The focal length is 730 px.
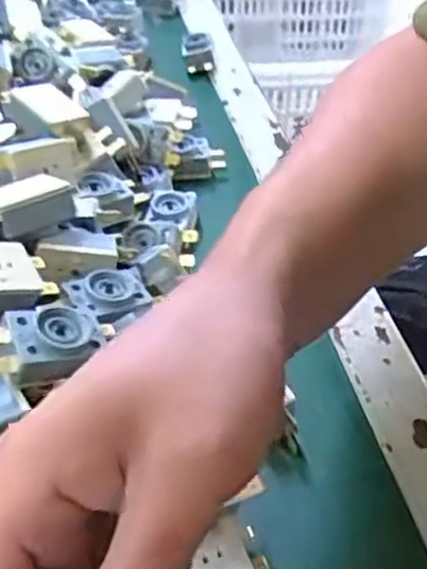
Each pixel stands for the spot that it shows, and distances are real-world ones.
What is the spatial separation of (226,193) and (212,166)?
22 millimetres

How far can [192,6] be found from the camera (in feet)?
2.373

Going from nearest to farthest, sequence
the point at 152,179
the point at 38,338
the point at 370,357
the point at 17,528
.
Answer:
the point at 17,528, the point at 38,338, the point at 370,357, the point at 152,179

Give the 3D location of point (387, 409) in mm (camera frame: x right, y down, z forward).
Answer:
(89, 64, 363)

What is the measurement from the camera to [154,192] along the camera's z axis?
0.474 metres

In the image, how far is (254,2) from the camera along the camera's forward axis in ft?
4.058

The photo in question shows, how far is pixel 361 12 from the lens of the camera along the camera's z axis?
1298mm

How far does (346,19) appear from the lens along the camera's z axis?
1.300m

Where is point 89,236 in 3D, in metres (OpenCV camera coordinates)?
(-0.061, -0.025, 0.381)

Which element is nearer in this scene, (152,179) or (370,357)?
(370,357)

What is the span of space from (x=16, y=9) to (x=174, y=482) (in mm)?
493

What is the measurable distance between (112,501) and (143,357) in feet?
0.120

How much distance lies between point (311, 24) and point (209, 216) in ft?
3.024

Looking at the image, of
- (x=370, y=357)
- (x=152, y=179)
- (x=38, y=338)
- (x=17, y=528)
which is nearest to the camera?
(x=17, y=528)

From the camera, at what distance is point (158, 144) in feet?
1.607

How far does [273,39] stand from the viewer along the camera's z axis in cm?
131.4

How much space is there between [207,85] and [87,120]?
22.8cm

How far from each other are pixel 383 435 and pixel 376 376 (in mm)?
39

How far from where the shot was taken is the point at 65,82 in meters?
0.496

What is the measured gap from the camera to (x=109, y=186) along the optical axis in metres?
0.424

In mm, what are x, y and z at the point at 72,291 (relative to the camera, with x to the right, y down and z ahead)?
(-65, 3, 356)

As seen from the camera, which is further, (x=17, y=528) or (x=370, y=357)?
(x=370, y=357)
